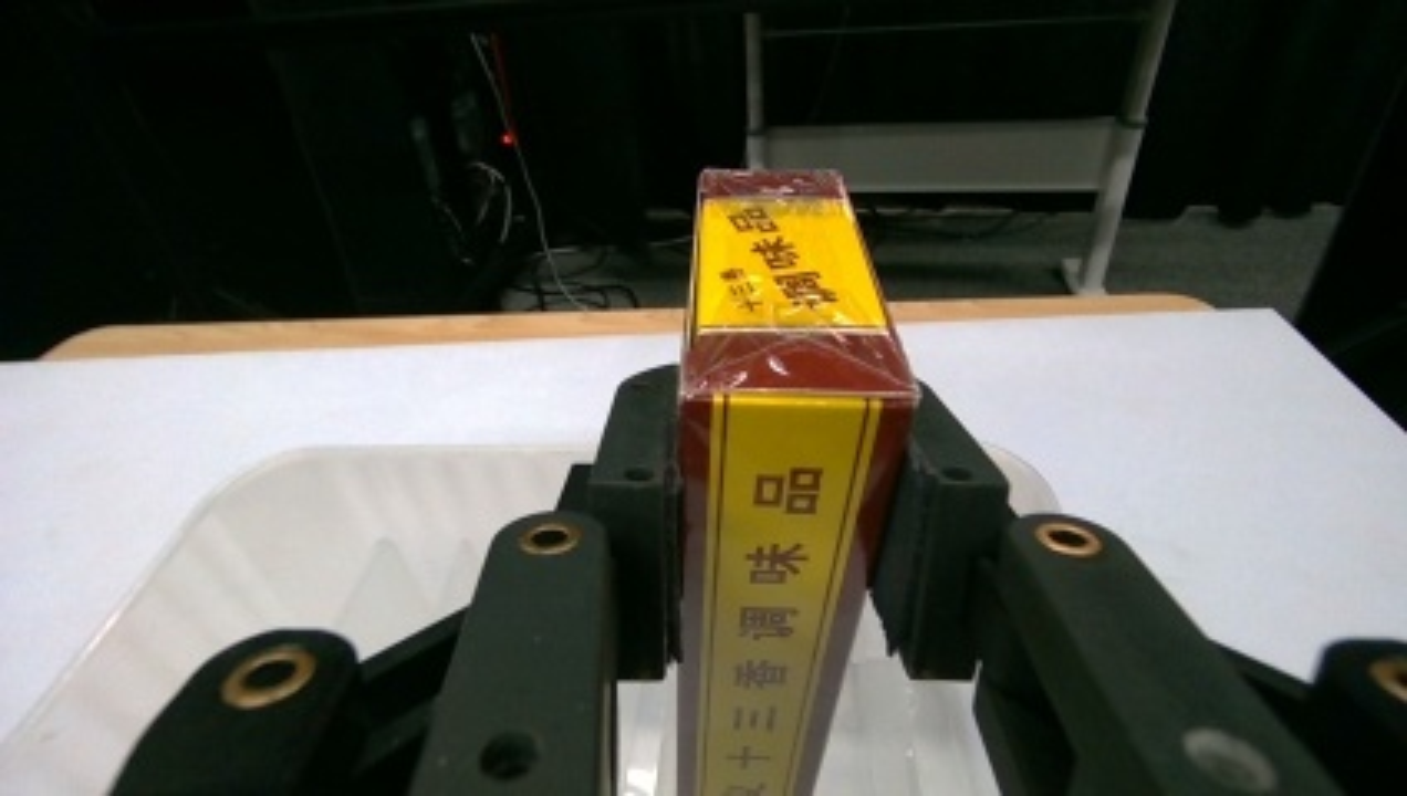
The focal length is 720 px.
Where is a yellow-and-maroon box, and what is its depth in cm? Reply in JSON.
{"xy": [798, 389], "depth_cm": 7.8}
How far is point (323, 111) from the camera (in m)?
1.237
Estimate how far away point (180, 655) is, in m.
0.191
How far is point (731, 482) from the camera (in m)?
0.084
